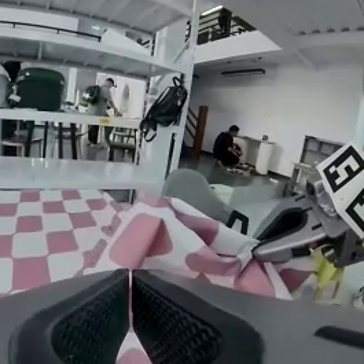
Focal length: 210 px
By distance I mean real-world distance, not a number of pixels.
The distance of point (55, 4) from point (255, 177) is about 419 cm.
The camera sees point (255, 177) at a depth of 425 cm.
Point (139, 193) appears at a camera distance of 203 cm.
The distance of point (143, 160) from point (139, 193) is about 33 cm.
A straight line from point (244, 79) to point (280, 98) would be 111 cm long.
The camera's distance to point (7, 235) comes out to 35 cm.
